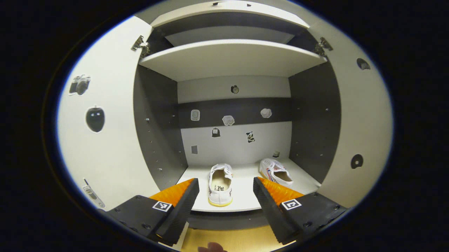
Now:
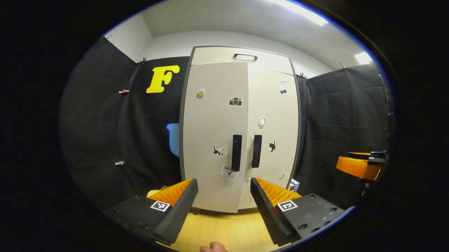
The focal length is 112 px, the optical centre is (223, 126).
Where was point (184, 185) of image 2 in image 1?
on the gripper
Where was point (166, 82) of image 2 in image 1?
hidden
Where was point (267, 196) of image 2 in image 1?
on the gripper
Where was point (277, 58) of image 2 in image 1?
out of view
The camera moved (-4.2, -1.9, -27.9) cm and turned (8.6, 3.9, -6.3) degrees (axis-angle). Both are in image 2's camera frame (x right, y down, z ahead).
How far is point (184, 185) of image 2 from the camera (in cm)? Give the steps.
In image 1: it moves with the camera, so can't triangulate
Depth ≈ 12.0 cm
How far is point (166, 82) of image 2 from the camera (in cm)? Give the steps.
In image 1: hidden, so can't triangulate
Depth ≈ 84.0 cm
